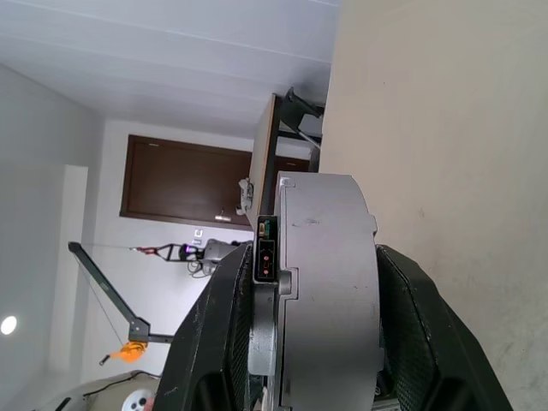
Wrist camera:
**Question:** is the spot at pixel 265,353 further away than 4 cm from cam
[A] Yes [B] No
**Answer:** [A]

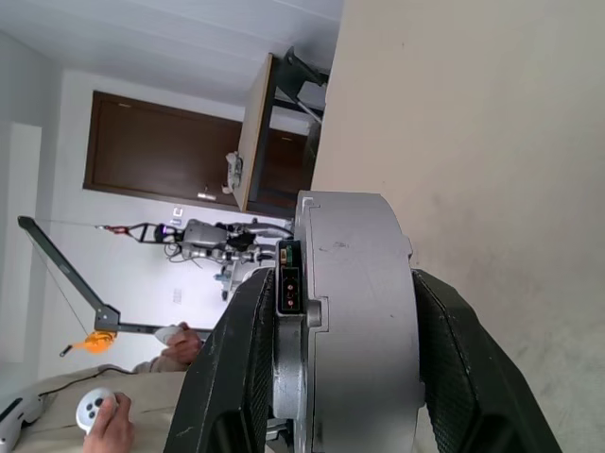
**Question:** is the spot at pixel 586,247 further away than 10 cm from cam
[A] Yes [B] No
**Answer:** [A]

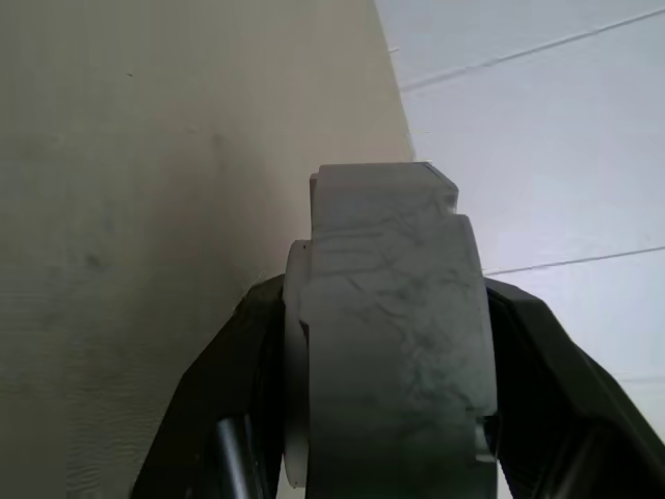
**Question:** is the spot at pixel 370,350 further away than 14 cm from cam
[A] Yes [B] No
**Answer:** [B]

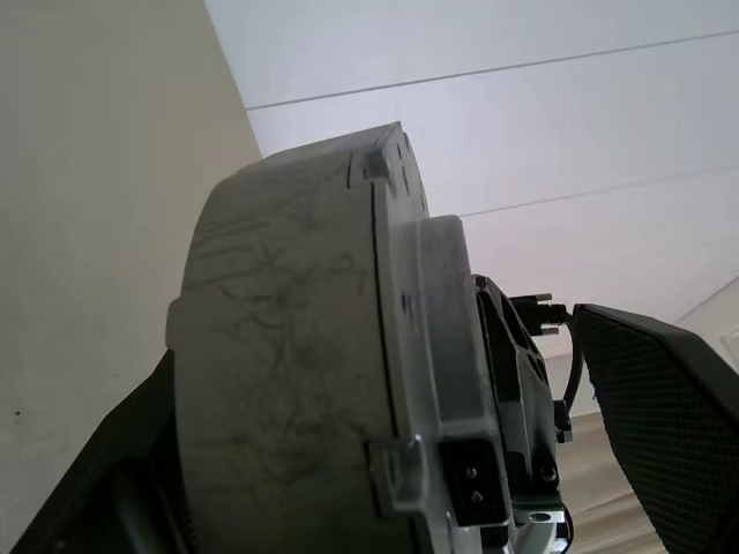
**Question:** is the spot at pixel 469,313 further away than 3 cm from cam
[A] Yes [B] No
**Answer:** [A]

